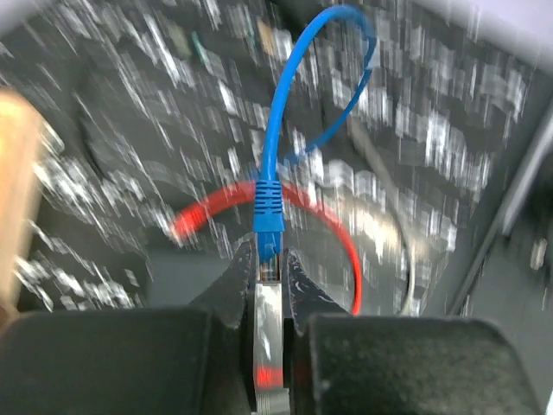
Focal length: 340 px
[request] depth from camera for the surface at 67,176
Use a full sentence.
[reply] The range from the camera to the surface at 67,176 is 0.421 metres.
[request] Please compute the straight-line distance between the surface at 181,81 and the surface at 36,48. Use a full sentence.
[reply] The distance separating the surface at 181,81 and the surface at 36,48 is roughly 0.218 metres.
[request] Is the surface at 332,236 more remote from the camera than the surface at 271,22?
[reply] No
